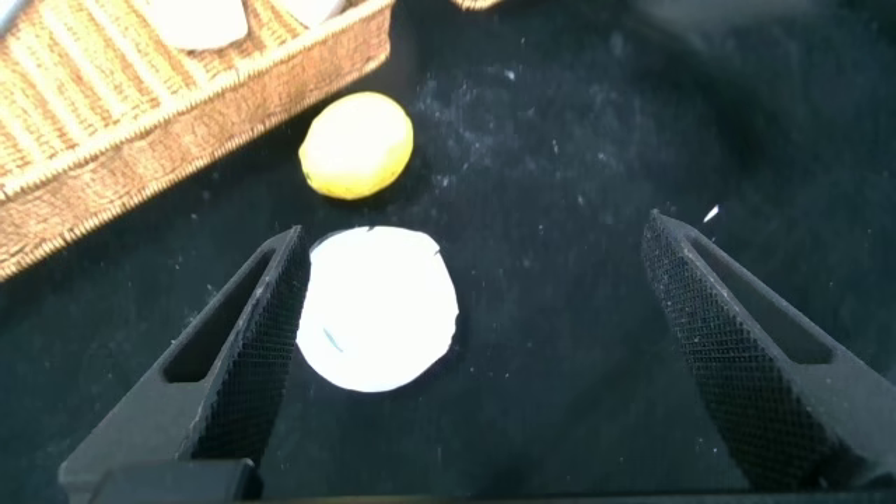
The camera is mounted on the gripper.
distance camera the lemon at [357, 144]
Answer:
around 0.290 metres
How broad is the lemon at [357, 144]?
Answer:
around 0.080 metres
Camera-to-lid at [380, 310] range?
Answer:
around 0.285 metres
